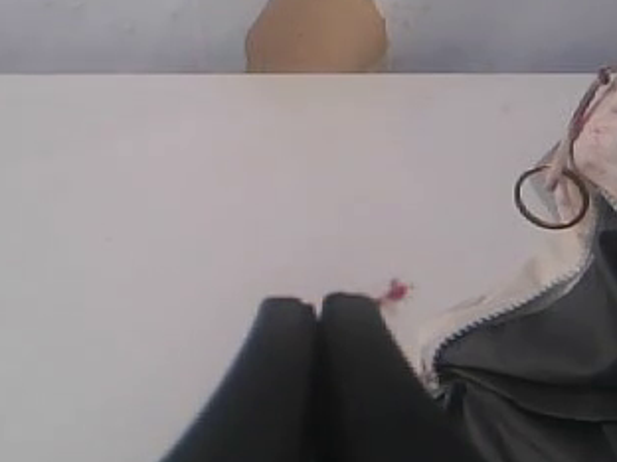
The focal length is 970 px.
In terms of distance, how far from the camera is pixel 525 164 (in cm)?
63.0

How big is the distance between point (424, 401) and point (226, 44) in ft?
2.333

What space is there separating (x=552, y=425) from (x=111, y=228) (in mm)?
282

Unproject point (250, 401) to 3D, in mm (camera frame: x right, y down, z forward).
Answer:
(-5, 15, 91)

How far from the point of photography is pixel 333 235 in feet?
1.817

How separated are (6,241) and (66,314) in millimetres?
81

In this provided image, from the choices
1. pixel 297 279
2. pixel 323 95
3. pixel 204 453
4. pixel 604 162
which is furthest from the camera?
pixel 323 95

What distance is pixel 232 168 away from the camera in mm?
621

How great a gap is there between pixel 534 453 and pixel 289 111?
380 mm

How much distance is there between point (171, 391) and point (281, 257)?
0.385 ft

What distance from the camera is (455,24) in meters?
0.767

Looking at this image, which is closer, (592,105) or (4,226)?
(592,105)

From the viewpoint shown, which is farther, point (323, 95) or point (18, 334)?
point (323, 95)

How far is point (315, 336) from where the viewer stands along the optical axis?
0.104 m

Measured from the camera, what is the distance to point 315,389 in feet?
0.317

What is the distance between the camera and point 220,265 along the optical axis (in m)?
0.528

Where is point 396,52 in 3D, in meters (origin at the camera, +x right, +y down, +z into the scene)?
(0.072, -0.145, 0.780)

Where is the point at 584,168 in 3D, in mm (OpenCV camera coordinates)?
(105, -24, 371)

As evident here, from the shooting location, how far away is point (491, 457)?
0.382m

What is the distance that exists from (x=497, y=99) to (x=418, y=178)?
0.142 metres

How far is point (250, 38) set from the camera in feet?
2.545

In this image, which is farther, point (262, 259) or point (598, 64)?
point (598, 64)

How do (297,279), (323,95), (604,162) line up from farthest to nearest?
(323,95) → (297,279) → (604,162)
